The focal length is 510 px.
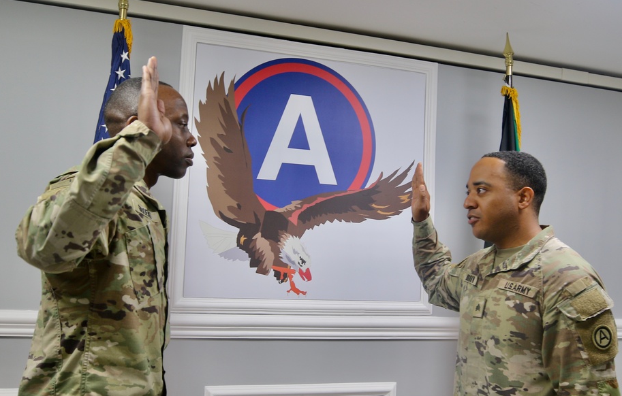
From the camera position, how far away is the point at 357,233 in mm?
2587

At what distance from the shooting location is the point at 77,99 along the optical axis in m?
2.29

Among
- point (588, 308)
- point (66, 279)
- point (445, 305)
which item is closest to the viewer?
point (66, 279)

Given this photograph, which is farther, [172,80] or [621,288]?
[621,288]

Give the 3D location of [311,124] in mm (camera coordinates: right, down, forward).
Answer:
(3, -372, 2575)

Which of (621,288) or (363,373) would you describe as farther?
(621,288)

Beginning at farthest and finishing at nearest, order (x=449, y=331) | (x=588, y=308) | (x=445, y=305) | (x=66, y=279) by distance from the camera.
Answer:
(x=449, y=331) > (x=445, y=305) > (x=588, y=308) > (x=66, y=279)

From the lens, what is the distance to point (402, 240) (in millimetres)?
2654

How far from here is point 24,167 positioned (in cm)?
222

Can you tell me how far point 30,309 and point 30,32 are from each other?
120cm

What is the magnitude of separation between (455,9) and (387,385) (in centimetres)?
185

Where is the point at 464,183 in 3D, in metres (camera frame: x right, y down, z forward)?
(0.84, -0.08, 2.79)

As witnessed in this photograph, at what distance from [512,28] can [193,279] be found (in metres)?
1.99

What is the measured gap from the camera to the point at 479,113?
2859mm

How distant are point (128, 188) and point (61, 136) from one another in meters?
1.46

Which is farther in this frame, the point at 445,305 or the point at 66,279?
the point at 445,305

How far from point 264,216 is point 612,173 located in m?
2.15

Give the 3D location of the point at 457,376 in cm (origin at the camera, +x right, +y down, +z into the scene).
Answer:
(54, 66, 189)

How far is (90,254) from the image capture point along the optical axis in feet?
3.92

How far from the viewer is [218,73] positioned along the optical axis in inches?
97.0

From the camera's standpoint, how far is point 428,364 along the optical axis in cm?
262

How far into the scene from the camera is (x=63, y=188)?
3.67 feet

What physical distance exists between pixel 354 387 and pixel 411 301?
517 millimetres
